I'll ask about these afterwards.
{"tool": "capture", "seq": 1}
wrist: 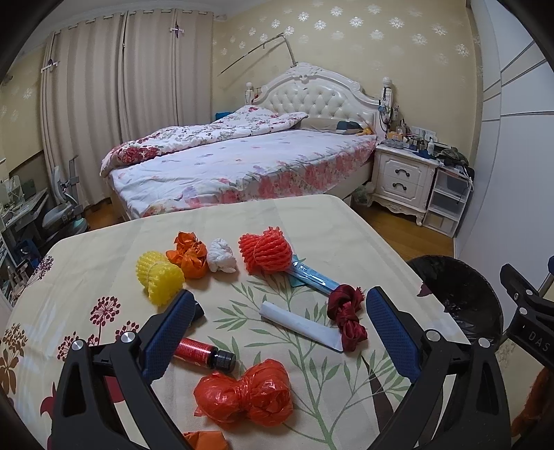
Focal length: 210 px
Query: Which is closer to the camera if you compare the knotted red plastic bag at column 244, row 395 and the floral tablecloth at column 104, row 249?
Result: the knotted red plastic bag
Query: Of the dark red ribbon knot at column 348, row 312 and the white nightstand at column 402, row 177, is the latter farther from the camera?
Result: yes
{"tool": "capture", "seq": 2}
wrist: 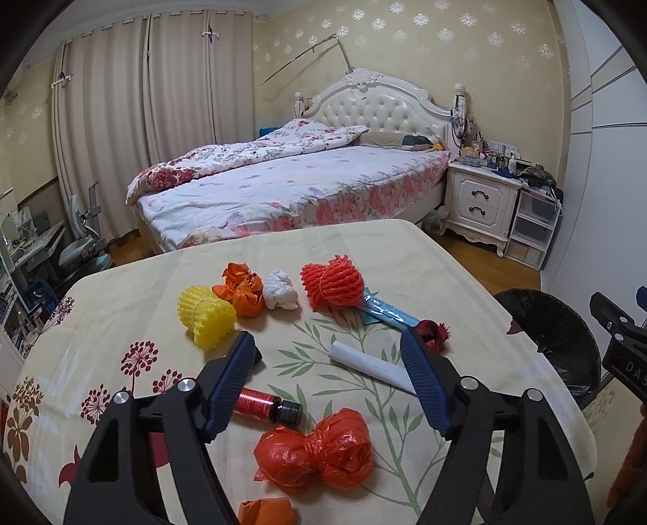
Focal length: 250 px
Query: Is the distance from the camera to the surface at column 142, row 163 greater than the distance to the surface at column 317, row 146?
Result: yes
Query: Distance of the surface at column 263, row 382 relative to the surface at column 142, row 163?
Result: 273.3 cm
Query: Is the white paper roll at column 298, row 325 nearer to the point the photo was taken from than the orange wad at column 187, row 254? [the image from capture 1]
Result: yes
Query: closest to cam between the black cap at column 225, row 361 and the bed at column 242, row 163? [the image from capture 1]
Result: the black cap
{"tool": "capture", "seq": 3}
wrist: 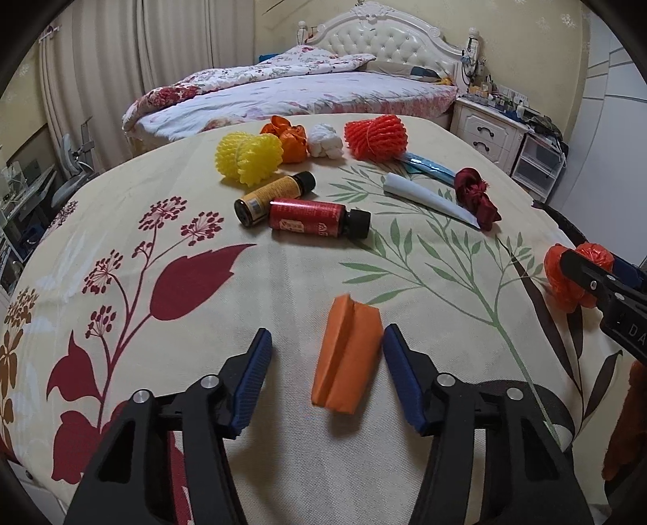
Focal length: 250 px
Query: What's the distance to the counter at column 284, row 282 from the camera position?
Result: 15.0 cm
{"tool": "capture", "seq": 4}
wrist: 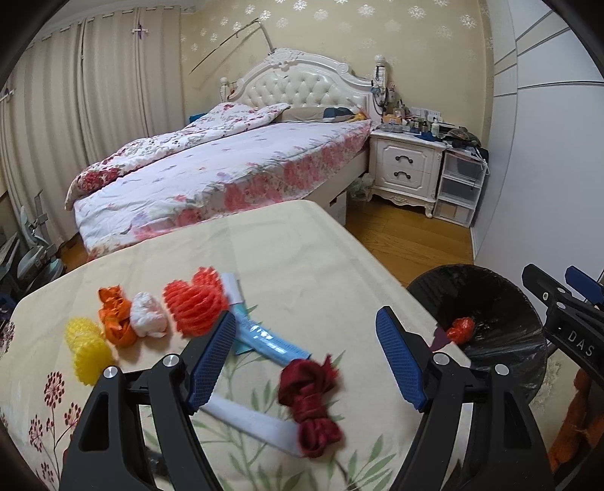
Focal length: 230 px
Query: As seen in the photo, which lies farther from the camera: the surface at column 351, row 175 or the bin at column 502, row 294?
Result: the surface at column 351, row 175
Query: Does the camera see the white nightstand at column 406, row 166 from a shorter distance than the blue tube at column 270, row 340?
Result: no
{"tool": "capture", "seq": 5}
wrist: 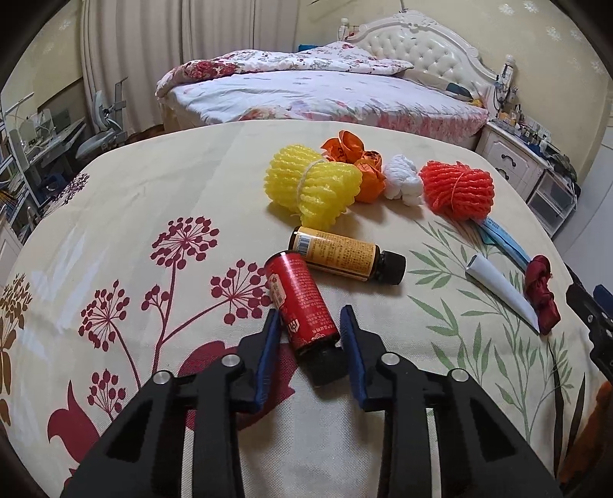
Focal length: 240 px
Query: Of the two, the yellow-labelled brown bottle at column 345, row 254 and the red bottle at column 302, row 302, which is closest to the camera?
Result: the red bottle
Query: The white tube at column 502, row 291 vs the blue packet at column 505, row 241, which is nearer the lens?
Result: the white tube
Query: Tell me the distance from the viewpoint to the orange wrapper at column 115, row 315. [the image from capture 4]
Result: 16.3 cm
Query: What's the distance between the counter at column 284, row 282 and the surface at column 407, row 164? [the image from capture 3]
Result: 19.9 cm
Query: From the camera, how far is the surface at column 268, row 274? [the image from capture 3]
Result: 15.4 cm
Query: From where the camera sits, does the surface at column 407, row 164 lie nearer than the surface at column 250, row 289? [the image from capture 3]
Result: no
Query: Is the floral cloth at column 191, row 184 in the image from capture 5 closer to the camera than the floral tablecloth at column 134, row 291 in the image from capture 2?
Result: yes
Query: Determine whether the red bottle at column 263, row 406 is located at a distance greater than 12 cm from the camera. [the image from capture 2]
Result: yes
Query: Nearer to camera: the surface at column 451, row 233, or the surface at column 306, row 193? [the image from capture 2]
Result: the surface at column 306, row 193
